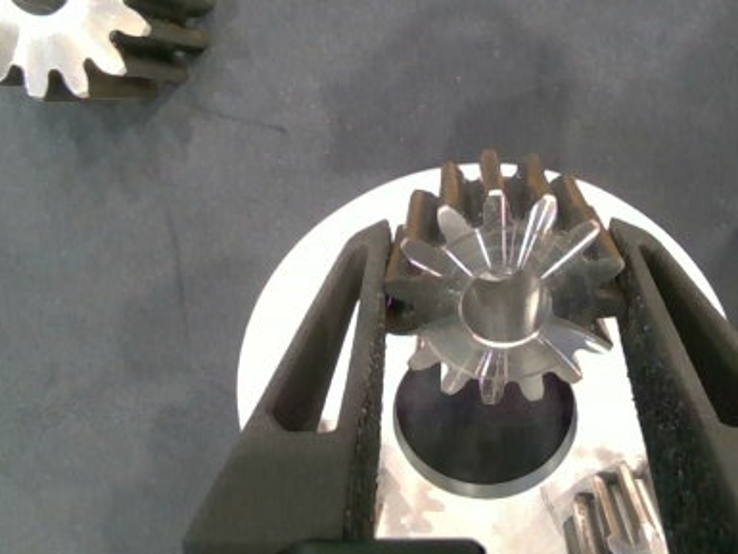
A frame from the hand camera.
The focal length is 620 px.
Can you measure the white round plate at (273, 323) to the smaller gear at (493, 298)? Around 86 mm.
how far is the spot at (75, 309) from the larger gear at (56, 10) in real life Around 84 mm.
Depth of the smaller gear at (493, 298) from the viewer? Around 105 mm.
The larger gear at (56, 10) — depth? Around 142 mm.
